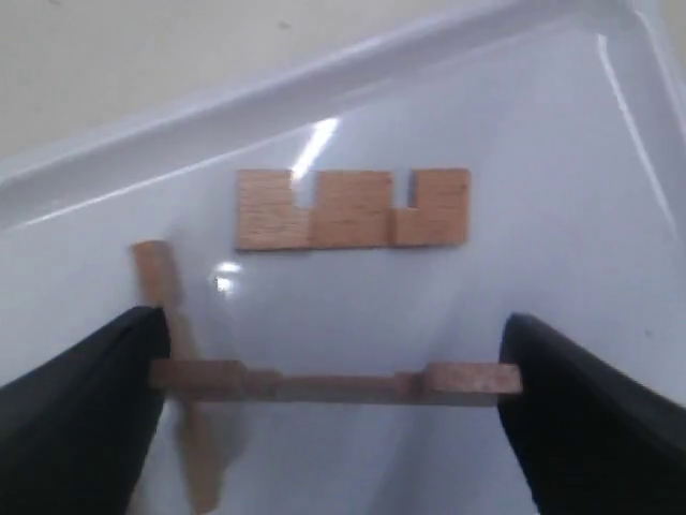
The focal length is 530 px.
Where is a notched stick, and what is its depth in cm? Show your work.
Pixel: (354, 209)
Endpoints: (238, 210), (468, 209)
Size in the image = √((468 − 238)² + (210 − 209)²) = 230 px
Real size ≈ 7.5 cm
Depth = focal length × real size / size in the image = 530 × 7.5 / 230 = 17.3 cm
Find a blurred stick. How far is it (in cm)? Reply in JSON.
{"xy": [159, 281], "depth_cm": 14.4}
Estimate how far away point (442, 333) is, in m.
0.173
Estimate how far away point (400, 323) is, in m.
0.172
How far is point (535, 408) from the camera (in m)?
0.102
